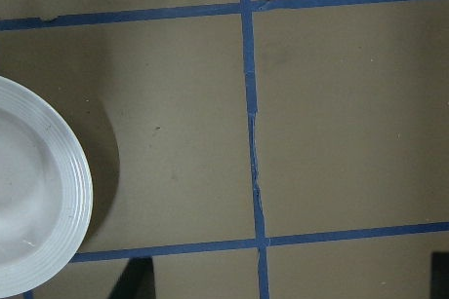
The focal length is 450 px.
For the fingertips to be even with the white round plate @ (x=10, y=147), the arm must advance 27 cm.
The lateral move that lines the hand up with the white round plate is 25 cm left.
